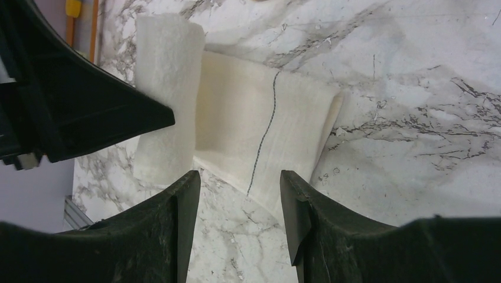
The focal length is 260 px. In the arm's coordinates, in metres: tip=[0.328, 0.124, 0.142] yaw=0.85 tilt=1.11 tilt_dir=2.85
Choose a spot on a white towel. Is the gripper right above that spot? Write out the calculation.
White towel: pixel (268, 108)
Where the gripper would land: (329, 168)
Gap right in the picture ≈ -0.069 m
Gap up in the picture ≈ 0.068 m
Picture right, in the arm's axes = (cos(yaw), sin(yaw)) = (cos(0.85), sin(0.85)) = (0.660, 0.751)
Picture up, in the arm's axes = (-sin(yaw), cos(yaw)) = (-0.751, 0.660)
Move = gap right × picture right + gap up × picture up = -0.069 × (0.660, 0.751) + 0.068 × (-0.751, 0.660) = (-0.097, -0.007) m
Goal = tip + move = (0.328, 0.124) + (-0.097, -0.007) = (0.231, 0.117) m
Length of the move = √((-0.097)² + (-0.007)²) = 0.097 m
Lined up (within 0.02 m)? 0.097 ≥ 0.02, so no
